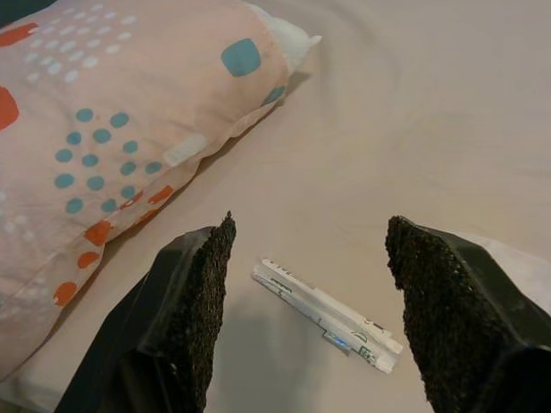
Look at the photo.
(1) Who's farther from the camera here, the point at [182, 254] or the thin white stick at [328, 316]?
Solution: The thin white stick at [328, 316].
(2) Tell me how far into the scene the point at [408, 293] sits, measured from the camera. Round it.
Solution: 10 cm.
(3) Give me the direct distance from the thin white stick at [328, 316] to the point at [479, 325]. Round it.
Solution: 26 cm.
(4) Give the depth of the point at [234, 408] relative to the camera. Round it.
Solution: 30 cm.
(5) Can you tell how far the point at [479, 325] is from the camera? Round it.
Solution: 6 cm.
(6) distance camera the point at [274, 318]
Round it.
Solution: 33 cm.
